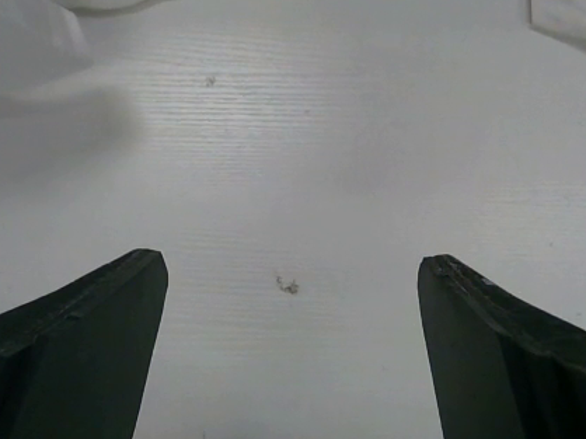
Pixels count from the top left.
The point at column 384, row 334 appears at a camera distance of 0.40 meters.
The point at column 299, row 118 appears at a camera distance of 0.41 meters.
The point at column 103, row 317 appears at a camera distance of 0.11 meters.
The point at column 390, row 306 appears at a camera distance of 0.40 meters.
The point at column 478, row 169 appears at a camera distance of 0.41 meters.
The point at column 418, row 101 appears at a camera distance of 0.41 meters.
